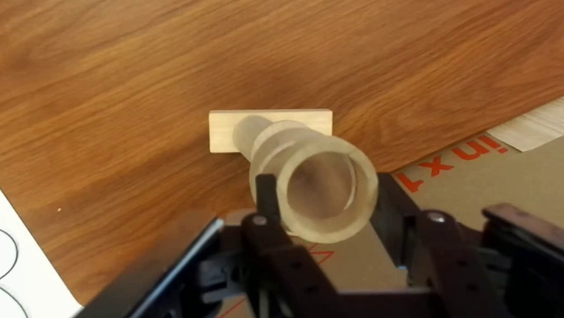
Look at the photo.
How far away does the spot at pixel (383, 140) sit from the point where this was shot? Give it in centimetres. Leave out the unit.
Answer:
35
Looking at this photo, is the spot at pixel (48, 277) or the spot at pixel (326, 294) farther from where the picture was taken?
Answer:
spot at pixel (48, 277)
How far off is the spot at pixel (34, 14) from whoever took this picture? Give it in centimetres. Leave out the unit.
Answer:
29
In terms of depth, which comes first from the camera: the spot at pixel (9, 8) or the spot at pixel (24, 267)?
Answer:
spot at pixel (9, 8)
